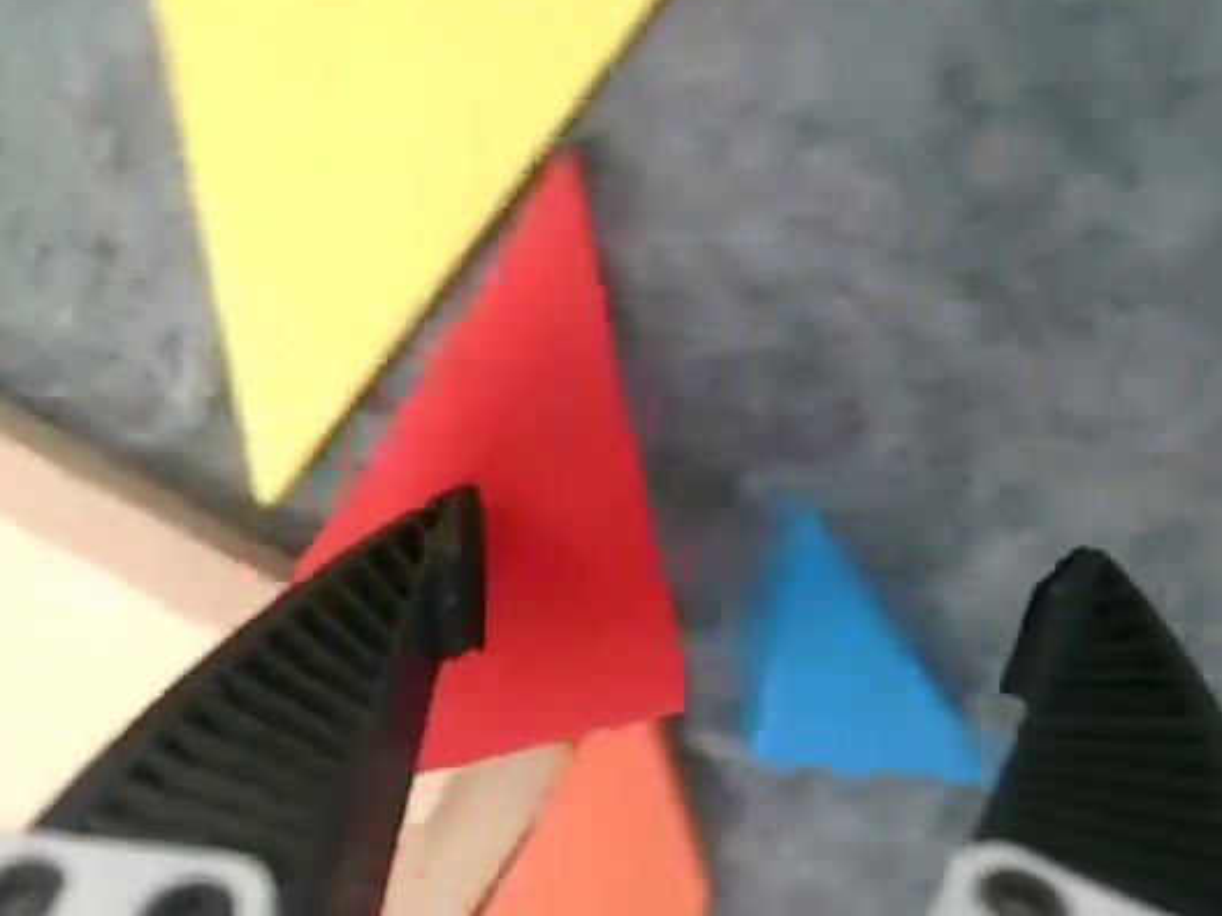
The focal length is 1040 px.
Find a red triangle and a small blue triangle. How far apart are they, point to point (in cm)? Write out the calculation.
Red triangle: pixel (518, 416), depth: about 12.8 cm
Small blue triangle: pixel (842, 696), depth: about 13.2 cm
Gap across the image: about 5.4 cm
Depth gap = 13.2 - 12.8 = 0.4 cm
Total distance = sqrt(gap across the image^2 + depth gap^2) = sqrt(5.4^2 + 0.4^2) = 5.4 cm
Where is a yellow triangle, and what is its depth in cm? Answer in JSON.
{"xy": [383, 47], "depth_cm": 12.1}
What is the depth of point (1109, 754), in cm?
8.6
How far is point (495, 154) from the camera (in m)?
0.123
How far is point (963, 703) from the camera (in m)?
0.141
